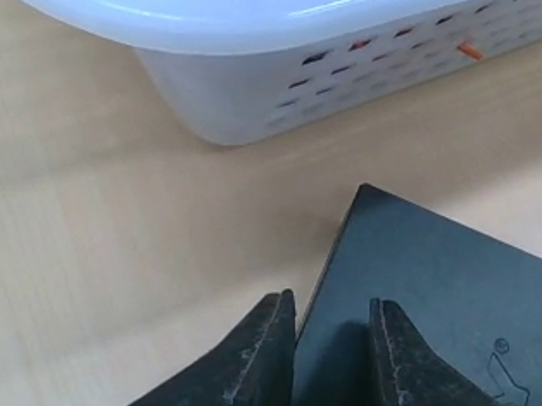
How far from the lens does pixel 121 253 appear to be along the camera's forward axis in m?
0.178

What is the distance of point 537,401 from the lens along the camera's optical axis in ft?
0.474

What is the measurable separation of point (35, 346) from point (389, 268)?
0.086m

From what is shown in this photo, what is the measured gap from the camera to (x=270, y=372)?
0.375 feet

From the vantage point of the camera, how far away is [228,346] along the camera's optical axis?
114 millimetres

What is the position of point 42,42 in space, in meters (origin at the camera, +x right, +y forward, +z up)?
(-0.064, 0.203, 0.045)

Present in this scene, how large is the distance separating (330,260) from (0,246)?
0.082 meters

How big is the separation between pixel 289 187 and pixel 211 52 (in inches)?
4.16

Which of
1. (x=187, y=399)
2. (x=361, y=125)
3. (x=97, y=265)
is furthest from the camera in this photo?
(x=361, y=125)

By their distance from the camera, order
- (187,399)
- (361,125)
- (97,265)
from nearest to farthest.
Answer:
(187,399) < (97,265) < (361,125)

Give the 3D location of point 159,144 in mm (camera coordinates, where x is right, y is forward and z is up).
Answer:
(-30, 193, 16)

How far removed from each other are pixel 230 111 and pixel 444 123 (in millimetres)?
80

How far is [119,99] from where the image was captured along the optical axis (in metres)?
0.197

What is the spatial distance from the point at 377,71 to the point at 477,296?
0.196ft

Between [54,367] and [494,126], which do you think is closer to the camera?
[54,367]

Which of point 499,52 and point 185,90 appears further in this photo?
point 499,52

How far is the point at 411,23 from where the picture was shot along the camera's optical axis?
5.37 inches

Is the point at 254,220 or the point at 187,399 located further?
the point at 254,220

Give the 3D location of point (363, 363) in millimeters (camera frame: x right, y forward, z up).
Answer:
(20, 145, -35)

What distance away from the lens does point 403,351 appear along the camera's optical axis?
0.346 feet

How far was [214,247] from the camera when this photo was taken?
181 mm

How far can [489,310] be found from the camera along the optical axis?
0.152 m

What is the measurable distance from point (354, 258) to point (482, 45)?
0.246 feet
